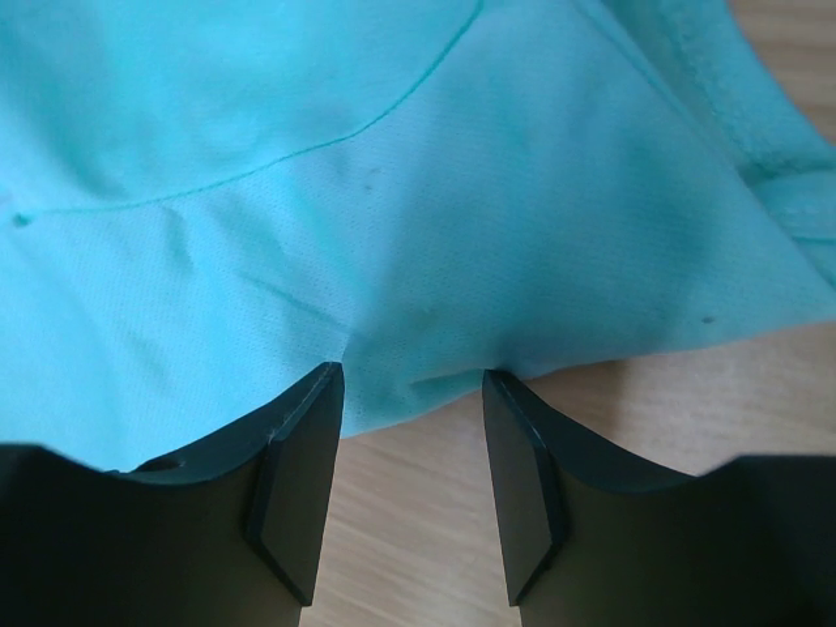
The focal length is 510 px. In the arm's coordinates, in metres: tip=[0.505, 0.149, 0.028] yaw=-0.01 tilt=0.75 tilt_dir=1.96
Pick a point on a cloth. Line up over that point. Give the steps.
Cloth: pixel (422, 195)
Spot straight below the gripper: (412, 373)
Gap right in the picture ~ 0.003 m
Gap up in the picture ~ 0.051 m
Picture right, in the arm's axes = (cos(yaw), sin(yaw)) = (cos(-0.01), sin(-0.01)) = (1.000, -0.010)
Picture up, in the arm's axes = (-sin(yaw), cos(yaw)) = (0.010, 1.000)
Move = gap right * picture right + gap up * picture up = 0.003 * (1.000, -0.010) + 0.051 * (0.010, 1.000) = (0.004, 0.051) m
Goal = tip + move = (0.505, 0.149) + (0.004, 0.051) = (0.509, 0.200) m
Distance to move = sqrt(0.004**2 + 0.051**2) = 0.051 m
Lined up before moving (within 0.02 m)? 0.051 >= 0.02, so no
